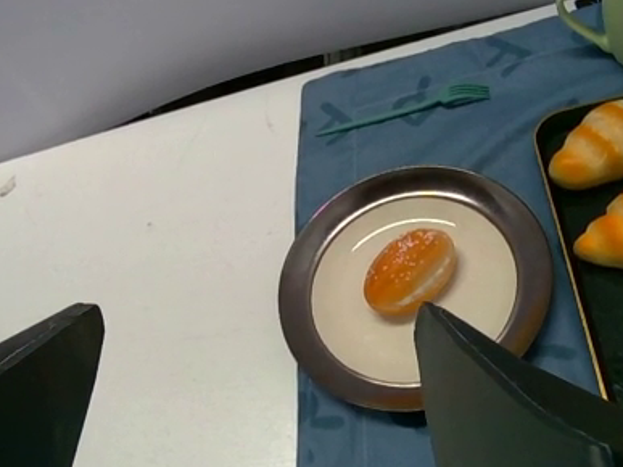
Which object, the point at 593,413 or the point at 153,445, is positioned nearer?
the point at 593,413

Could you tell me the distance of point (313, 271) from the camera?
0.563 meters

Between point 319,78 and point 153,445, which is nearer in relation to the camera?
point 153,445

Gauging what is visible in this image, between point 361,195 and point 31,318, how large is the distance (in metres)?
0.392

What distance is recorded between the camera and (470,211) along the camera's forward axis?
0.547m

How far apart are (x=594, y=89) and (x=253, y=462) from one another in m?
0.447

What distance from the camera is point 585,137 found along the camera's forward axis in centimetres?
52.3

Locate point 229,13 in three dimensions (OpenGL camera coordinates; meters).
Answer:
(-0.092, 0.244, -0.704)

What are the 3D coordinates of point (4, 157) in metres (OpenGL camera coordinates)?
(-0.434, 0.108, -0.871)

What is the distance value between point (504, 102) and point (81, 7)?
0.462 metres

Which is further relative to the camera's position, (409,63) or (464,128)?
(409,63)

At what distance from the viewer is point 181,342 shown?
0.597m

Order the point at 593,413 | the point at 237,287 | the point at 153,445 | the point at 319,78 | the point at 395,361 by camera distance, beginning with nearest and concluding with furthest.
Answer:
the point at 593,413 → the point at 395,361 → the point at 153,445 → the point at 237,287 → the point at 319,78

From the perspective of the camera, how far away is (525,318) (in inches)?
18.57

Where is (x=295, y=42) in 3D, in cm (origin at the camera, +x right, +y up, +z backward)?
(-1.9, 22.1, -73.7)

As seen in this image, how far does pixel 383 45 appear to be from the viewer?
741 mm

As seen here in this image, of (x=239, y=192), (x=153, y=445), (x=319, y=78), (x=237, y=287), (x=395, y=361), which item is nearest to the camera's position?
(x=395, y=361)

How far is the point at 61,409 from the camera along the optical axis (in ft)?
0.395

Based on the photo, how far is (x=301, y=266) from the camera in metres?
0.564

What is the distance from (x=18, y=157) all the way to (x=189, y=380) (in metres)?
0.489

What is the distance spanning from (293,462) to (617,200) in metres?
0.323

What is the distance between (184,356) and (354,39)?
408mm

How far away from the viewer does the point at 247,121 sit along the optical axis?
2.391 feet
